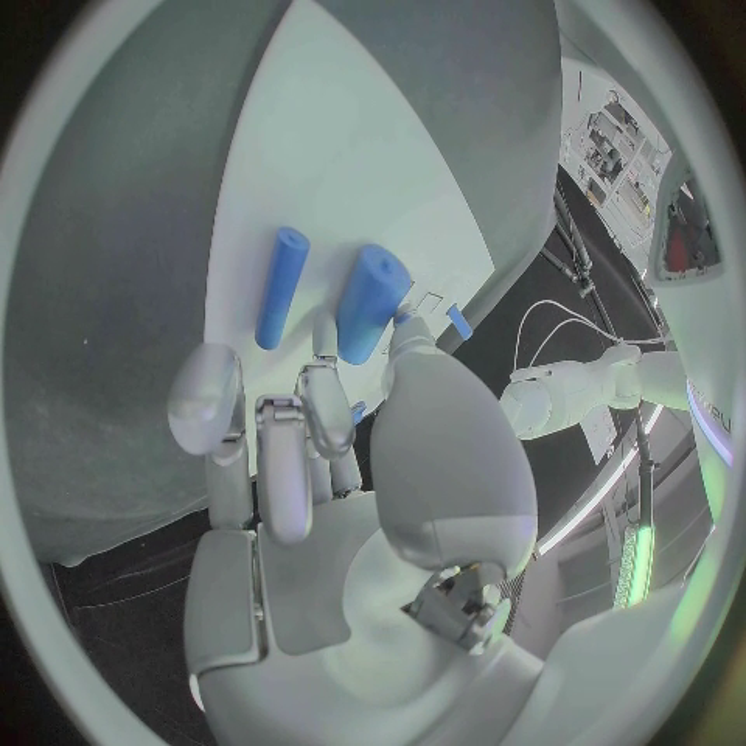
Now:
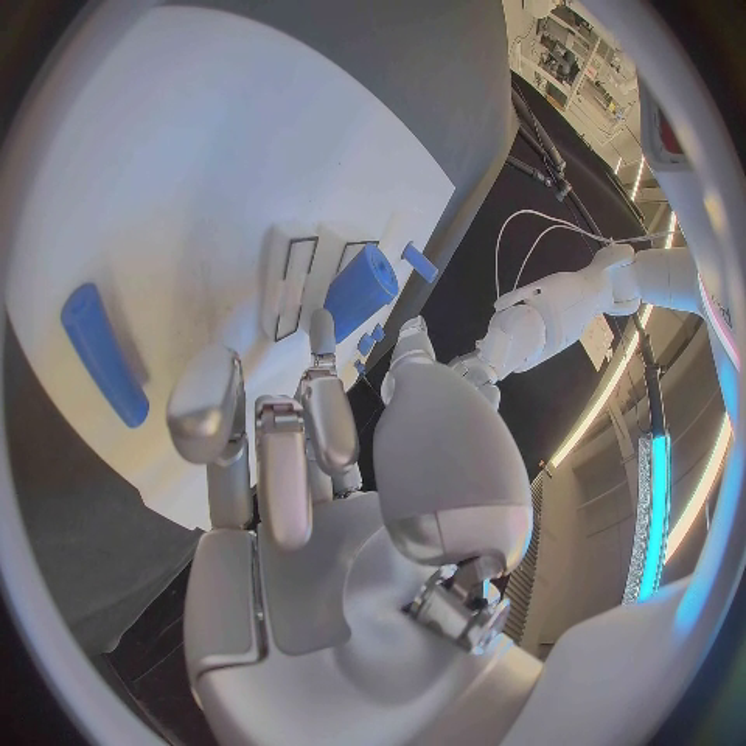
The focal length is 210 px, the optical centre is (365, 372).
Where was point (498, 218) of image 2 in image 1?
[524, 302]
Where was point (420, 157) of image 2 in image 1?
[479, 242]
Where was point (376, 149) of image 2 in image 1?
[457, 232]
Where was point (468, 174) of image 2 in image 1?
[506, 254]
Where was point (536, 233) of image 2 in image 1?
[556, 323]
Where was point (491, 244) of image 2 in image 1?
[515, 325]
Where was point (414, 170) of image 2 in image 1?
[473, 249]
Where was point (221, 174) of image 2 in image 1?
[386, 214]
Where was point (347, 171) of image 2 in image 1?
[438, 241]
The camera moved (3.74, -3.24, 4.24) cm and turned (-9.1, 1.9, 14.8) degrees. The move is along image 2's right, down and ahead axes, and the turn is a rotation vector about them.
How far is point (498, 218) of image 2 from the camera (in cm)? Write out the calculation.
Match in image 1: (524, 302)
Lens distortion: too large to triangulate
Estimated depth ~ 49.9 cm
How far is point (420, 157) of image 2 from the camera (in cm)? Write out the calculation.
Match in image 1: (479, 242)
Lens distortion: too large to triangulate
Estimated depth ~ 13.2 cm
